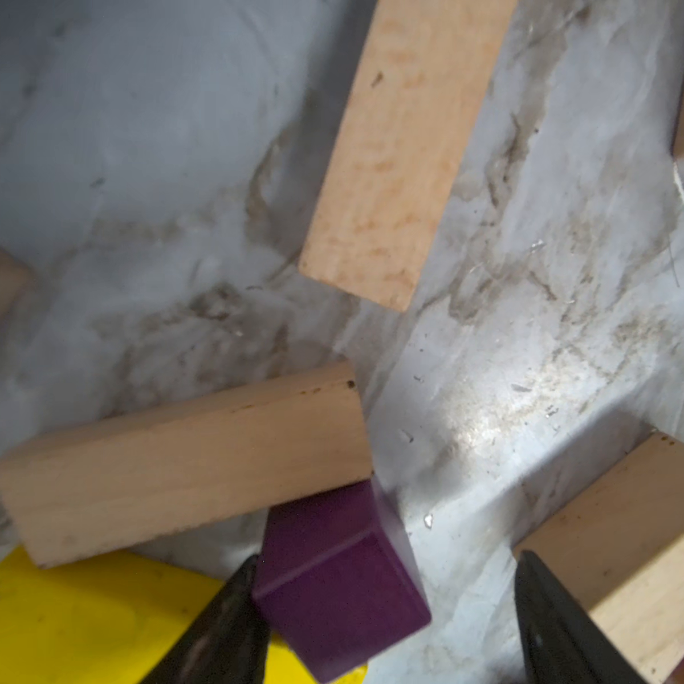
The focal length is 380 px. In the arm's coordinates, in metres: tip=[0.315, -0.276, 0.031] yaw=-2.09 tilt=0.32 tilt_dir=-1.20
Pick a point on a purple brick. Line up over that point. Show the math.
Purple brick: pixel (341, 581)
Going straight down, the gripper lands at: (396, 570)
Offset right in the image ≈ -0.014 m
Offset up in the image ≈ 0.013 m, after correcting for the viewing angle (in raw pixels, the point is below the landing spot)
Image right, in the arm's axes = (cos(yaw), sin(yaw)) = (cos(-2.09), sin(-2.09)) = (-0.496, -0.868)
Image up, in the arm's axes = (-sin(yaw), cos(yaw)) = (0.868, -0.496)
Move = offset right * image right + offset up * image up = -0.014 * (-0.496, -0.868) + 0.013 * (0.868, -0.496) = (0.018, 0.006) m
Target = tip + move = (0.315, -0.276) + (0.018, 0.006) = (0.333, -0.270) m
Length of the move = sqrt(0.018^2 + 0.006^2) = 0.019 m
Lined up before moving (within 0.02 m)? 0.019 < 0.02, so yes
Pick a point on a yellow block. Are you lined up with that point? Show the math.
Yellow block: pixel (92, 616)
Going straight down, the gripper lands at: (396, 570)
Offset right in the image ≈ -0.067 m
Offset up in the image ≈ 0.001 m
Image right, in the arm's axes = (cos(yaw), sin(yaw)) = (cos(-2.09), sin(-2.09)) = (-0.496, -0.868)
Image up, in the arm's axes = (-sin(yaw), cos(yaw)) = (0.868, -0.496)
Move = offset right * image right + offset up * image up = -0.067 * (-0.496, -0.868) + 0.001 * (0.868, -0.496) = (0.034, 0.058) m
Target = tip + move = (0.315, -0.276) + (0.034, 0.058) = (0.349, -0.218) m
Length of the move = sqrt(0.034^2 + 0.058^2) = 0.067 m
Lined up (within 0.02 m)? 0.067 >= 0.02, so no
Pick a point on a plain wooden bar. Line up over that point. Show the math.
Plain wooden bar: pixel (185, 463)
Going straight down, the gripper lands at: (396, 570)
Offset right in the image ≈ -0.044 m
Offset up in the image ≈ 0.033 m
Image right, in the arm's axes = (cos(yaw), sin(yaw)) = (cos(-2.09), sin(-2.09)) = (-0.496, -0.868)
Image up, in the arm's axes = (-sin(yaw), cos(yaw)) = (0.868, -0.496)
Move = offset right * image right + offset up * image up = -0.044 * (-0.496, -0.868) + 0.033 * (0.868, -0.496) = (0.050, 0.022) m
Target = tip + move = (0.315, -0.276) + (0.050, 0.022) = (0.365, -0.254) m
Length of the move = sqrt(0.050^2 + 0.022^2) = 0.055 m
Lined up before moving (within 0.02 m)? 0.055 >= 0.02, so no
